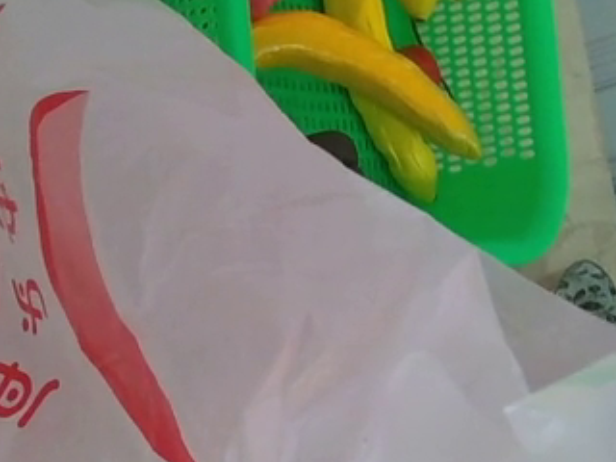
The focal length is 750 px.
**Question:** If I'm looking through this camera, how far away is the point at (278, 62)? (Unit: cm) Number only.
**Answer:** 42

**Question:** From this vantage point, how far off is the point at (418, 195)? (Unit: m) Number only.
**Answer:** 0.51

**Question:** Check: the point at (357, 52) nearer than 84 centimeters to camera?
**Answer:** yes

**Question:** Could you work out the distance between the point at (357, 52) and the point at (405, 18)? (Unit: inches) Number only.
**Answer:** 4

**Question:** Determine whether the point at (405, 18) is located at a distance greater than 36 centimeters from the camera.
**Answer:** yes

